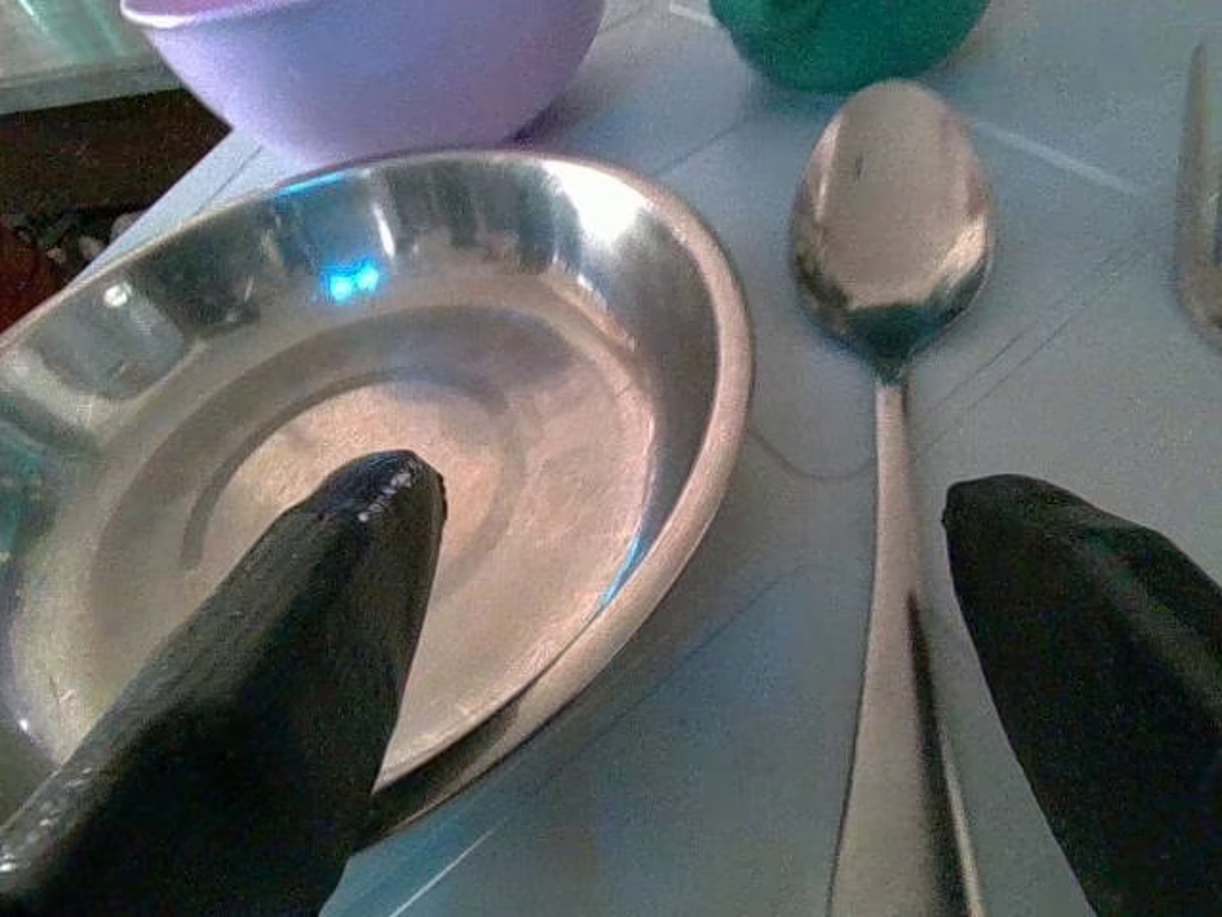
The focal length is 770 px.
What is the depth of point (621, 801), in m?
0.11
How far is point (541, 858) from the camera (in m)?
0.10
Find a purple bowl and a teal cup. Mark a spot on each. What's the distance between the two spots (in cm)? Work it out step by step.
Purple bowl: at (373, 67), depth ≈ 18.7 cm
Teal cup: at (848, 37), depth ≈ 20.0 cm
Difference across the image ≈ 12.1 cm
Depth difference = 20.0 - 18.7 = 1.3 cm
Straight-line distance = √(difference across the image² + depth difference²) = √(12.1² + 1.3²) = 12.2 cm
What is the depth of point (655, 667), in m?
0.12
